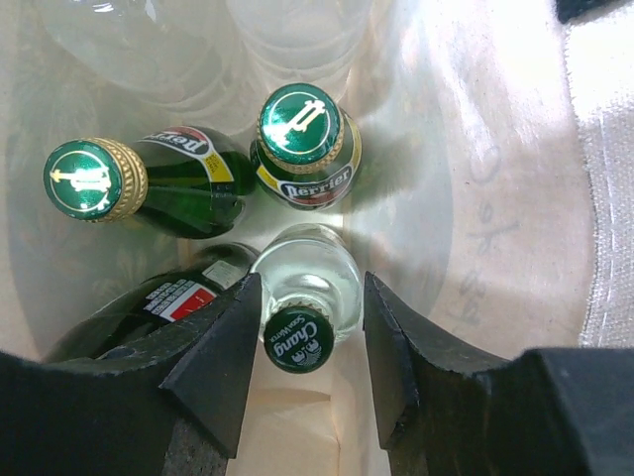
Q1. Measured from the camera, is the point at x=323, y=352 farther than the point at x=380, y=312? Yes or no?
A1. yes

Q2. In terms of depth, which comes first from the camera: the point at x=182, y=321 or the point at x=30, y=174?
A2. the point at x=182, y=321

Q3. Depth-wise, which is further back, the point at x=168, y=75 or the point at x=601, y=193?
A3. the point at x=168, y=75

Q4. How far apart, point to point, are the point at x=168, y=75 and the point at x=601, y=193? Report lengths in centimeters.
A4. 16cm

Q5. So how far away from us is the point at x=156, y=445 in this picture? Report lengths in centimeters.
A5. 6cm

